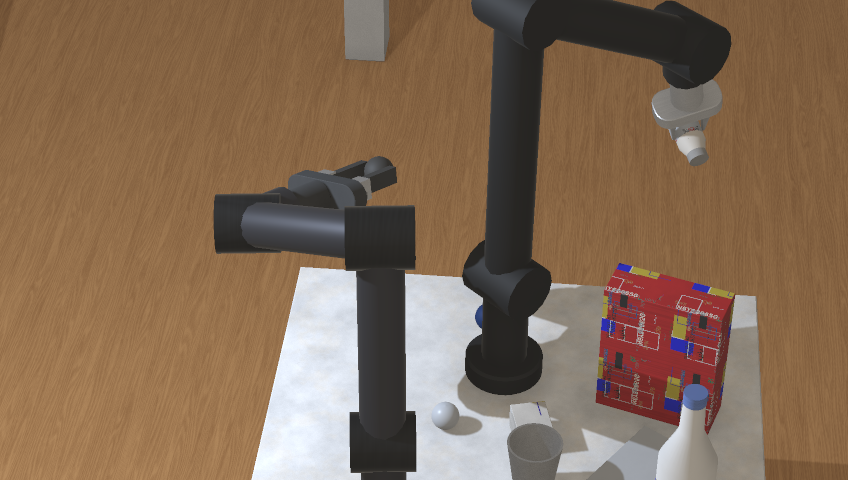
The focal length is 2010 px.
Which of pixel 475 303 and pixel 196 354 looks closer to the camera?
pixel 475 303

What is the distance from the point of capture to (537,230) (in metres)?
4.320

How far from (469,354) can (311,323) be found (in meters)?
0.262

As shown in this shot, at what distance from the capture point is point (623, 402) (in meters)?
2.882

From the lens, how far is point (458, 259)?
4.242 metres

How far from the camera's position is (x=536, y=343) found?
2.953 meters

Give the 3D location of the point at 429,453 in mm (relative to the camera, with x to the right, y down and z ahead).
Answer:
(8, 300, 2823)

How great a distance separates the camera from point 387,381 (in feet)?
8.365

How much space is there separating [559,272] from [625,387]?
1.353 metres

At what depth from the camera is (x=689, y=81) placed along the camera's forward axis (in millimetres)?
2808

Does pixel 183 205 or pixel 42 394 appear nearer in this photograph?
pixel 42 394

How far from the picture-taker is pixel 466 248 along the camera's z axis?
427.1 cm

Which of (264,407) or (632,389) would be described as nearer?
(632,389)

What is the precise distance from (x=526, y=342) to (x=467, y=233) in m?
1.410

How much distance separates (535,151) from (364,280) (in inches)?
13.78

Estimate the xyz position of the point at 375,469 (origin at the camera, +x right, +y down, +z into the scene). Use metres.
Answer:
(-0.063, 0.298, 2.612)

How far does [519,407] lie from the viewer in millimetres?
2839
